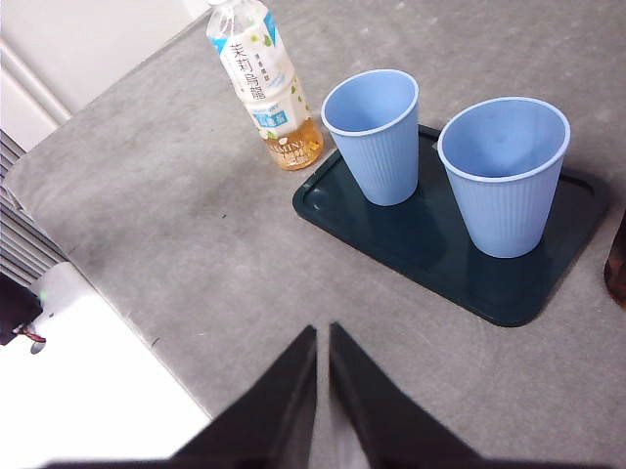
(1) At which pixel can you see the tray, and how far away, in m? Format: JSON
Solution: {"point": [401, 239], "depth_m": 0.41}
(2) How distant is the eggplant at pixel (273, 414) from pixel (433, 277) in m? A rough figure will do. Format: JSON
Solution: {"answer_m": null}
